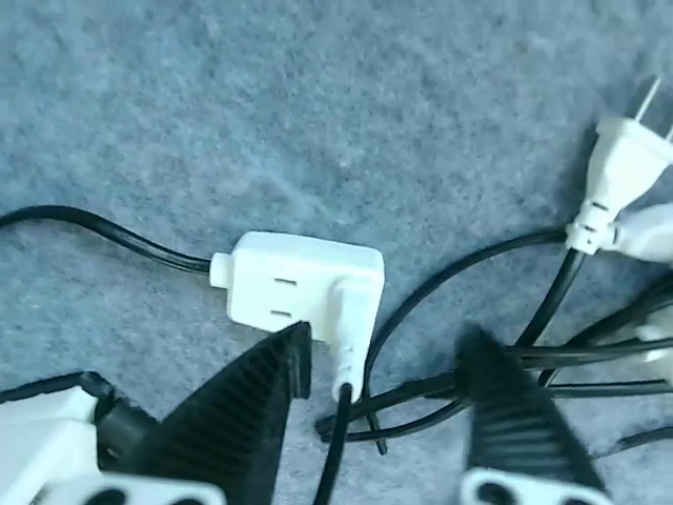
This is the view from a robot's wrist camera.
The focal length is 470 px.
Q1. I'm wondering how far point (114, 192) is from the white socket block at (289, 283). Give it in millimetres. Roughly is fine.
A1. 68 mm

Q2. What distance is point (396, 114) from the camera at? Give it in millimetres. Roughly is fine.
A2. 151 mm

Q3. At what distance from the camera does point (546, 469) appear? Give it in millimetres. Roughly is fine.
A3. 81 mm

